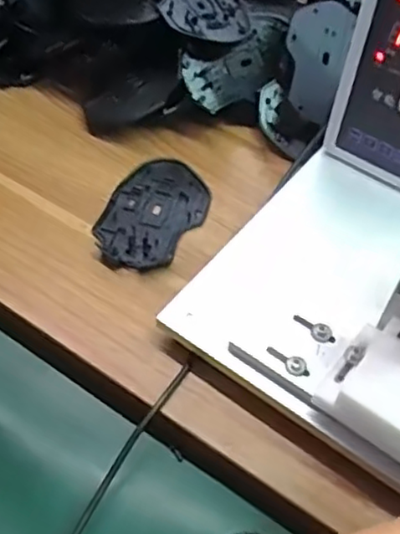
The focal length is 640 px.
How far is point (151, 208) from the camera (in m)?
0.496
